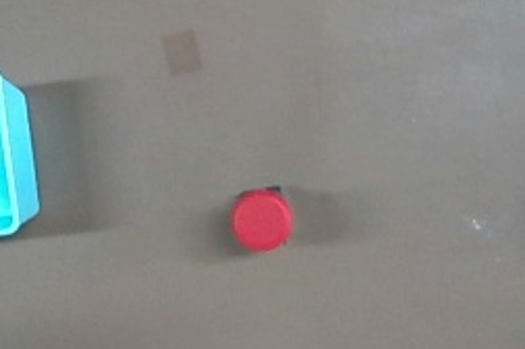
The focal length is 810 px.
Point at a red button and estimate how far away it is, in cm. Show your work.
Pixel: (264, 217)
Endpoints: (233, 220), (293, 220)
Apparent size = 293 - 233 = 60 px
Real size ≈ 3.8 cm
Distance from the camera = focal length × real size / apparent size = 810 × 3.8 / 60 = 51.3 cm
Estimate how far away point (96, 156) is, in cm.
58.8
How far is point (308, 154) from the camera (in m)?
0.582
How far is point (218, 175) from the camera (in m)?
0.585
